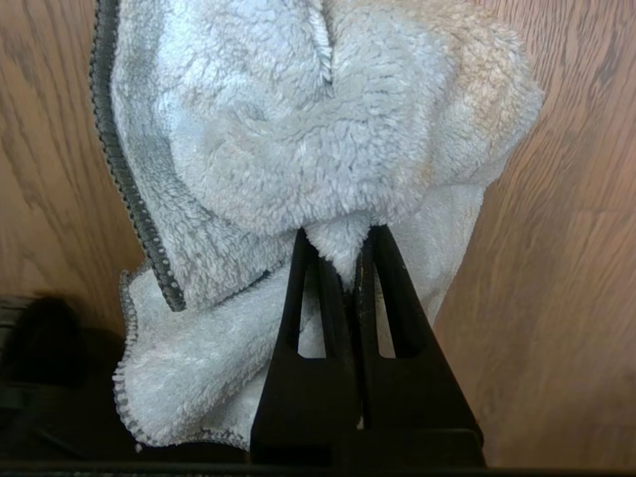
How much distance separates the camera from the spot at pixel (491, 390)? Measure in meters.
0.550 meters

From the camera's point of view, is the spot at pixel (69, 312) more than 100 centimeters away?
no

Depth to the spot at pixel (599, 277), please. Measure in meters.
0.485 meters

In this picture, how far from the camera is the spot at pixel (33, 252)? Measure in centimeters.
48.4 centimeters

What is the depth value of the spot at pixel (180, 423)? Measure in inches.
4.2 inches

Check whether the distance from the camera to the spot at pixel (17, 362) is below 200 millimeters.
no

